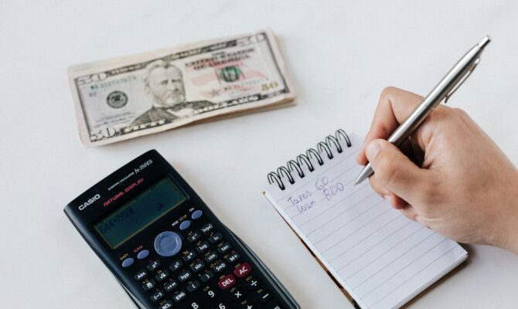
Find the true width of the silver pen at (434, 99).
Around 0.5 inches across.

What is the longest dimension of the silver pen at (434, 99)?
close to 5.0 inches

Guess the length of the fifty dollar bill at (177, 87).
That's around 6.5 inches.

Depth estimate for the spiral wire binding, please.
Roughly 27.3 inches.

